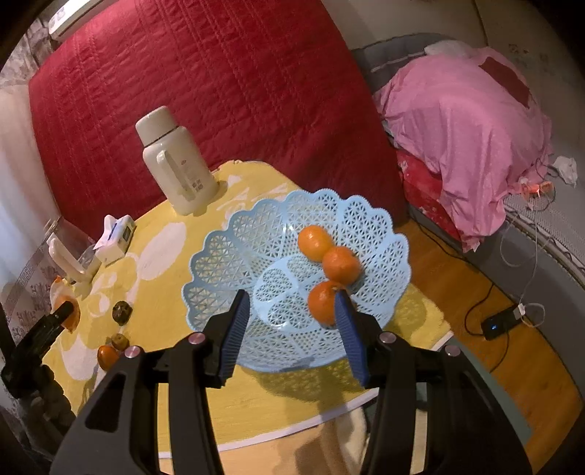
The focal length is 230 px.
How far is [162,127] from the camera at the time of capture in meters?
0.365

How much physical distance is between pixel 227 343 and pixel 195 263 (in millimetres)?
171

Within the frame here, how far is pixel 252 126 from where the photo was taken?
0.885m

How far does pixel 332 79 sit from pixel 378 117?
0.309 meters

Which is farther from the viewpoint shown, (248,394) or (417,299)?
(417,299)

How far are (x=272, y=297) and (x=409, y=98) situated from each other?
1239 millimetres

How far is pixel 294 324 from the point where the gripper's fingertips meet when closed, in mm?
90

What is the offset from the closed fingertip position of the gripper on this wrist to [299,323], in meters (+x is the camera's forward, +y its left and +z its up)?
(0.077, -0.008, -0.044)

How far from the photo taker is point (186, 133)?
0.408 metres

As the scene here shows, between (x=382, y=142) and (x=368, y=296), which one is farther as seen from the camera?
(x=382, y=142)

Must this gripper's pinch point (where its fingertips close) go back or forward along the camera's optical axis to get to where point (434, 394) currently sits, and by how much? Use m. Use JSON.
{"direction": "back", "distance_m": 0.077}

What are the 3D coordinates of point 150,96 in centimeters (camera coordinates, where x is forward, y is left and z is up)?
(70.8, 62.2, 63.9)

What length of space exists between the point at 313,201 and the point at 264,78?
87.3 centimetres

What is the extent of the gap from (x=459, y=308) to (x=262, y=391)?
96.2 centimetres

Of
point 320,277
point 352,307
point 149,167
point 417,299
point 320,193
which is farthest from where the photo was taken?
point 149,167

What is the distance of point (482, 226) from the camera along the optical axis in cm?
62.7

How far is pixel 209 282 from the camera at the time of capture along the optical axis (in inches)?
9.05

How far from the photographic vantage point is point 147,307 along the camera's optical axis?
0.293 metres

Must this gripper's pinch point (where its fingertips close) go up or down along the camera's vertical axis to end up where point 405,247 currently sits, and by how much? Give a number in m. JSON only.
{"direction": "up", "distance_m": 0.029}

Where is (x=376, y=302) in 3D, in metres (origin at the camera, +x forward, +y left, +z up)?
(0.177, -0.073, -0.054)

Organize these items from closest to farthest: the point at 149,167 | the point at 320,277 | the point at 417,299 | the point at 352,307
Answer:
the point at 352,307, the point at 417,299, the point at 320,277, the point at 149,167

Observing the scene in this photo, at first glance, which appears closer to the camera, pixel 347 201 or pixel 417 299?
pixel 417 299

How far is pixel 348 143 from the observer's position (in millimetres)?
1000

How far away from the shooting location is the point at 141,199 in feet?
2.829

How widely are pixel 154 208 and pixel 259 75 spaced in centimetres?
73.7

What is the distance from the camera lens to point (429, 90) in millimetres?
755

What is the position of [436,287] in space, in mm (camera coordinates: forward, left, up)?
(858, -672, -220)
